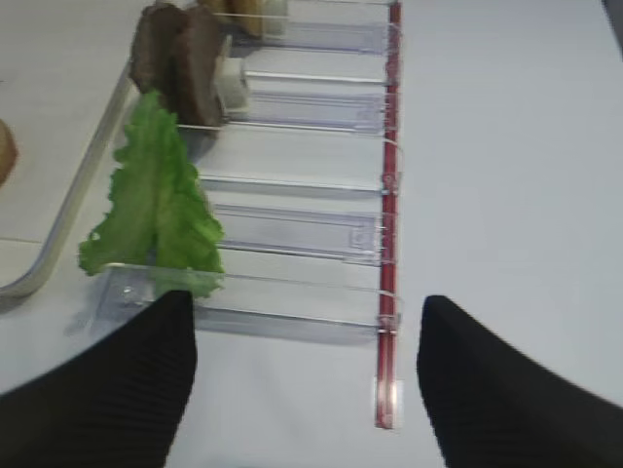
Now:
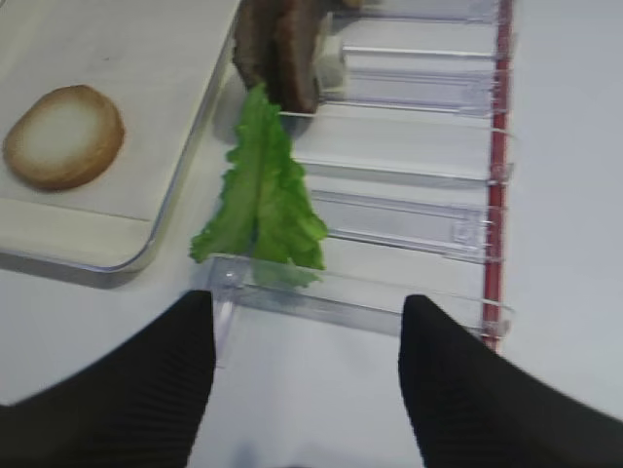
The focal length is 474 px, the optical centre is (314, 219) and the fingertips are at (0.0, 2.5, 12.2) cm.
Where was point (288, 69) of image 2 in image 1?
[186, 83]
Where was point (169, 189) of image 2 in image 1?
[63, 207]
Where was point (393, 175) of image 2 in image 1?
[295, 188]
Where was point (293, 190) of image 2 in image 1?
[188, 192]
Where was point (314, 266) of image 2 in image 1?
[213, 270]
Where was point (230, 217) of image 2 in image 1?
[123, 224]
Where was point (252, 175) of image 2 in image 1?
[148, 181]
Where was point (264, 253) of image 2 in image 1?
[162, 264]
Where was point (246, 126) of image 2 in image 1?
[138, 127]
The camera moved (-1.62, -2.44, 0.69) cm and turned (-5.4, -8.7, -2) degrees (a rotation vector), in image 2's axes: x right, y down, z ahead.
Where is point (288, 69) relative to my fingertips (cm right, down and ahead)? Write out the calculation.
In image 1: (186, 83)
Lens distortion: small
With the camera's turn undone = (186, 83) rotated by (5.4, 8.7, 2) degrees = (263, 35)
Shift in y = 35 - 69 = -34 px
Pixels from centre = 35 - 219 = -184 px
Depth = (focal length * move down - pixels from centre * move ahead) / shift = (474 * (-2.44) - (-184) * 0.69) / (-34) = (-1156.56 - (-126.96)) / (-34) = -1029.6 / (-34) = 30.3 cm
Right of the camera = (x - centre x) * depth / focal length = (288 - 314) * 30.3 / 474 = -1.7 cm
Down from the camera = (y - centre y) * depth / focal length = (69 - 219) * 30.3 / 474 = -9.6 cm
From the fingertips = (right, down, depth) - fingertips = (-1.7, -9.6, 30.3) - (0.0, 2.5, 12.2) = (-1.7, -12.1, 18.1) cm
If I closed now, would that point be between the fingertips? no
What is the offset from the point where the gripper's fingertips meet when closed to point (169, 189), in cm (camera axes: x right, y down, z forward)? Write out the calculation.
In image 1: (63, 207)
Lens distortion: small
With the camera's turn undone = (63, 207) rotated by (5.4, 8.7, 2) degrees = (149, 157)
Shift in y = 157 - 189 = -32 px
Pixels from centre = 157 - 219 = -62 px
Depth = (focal length * move down - pixels from centre * move ahead) / shift = (474 * (-2.44) - (-62) * 0.69) / (-32) = (-1156.56 - (-42.78)) / (-32) = -1113.78 / (-32) = 34.8 cm
Right of the camera = (x - centre x) * depth / focal length = (169 - 314) * 34.8 / 474 = -10.6 cm
Down from the camera = (y - centre y) * depth / focal length = (189 - 219) * 34.8 / 474 = -2.2 cm
From the fingertips = (right, down, depth) - fingertips = (-10.6, -2.2, 34.8) - (0.0, 2.5, 12.2) = (-10.6, -4.7, 22.6) cm
If I closed now, would that point be between the fingertips? no
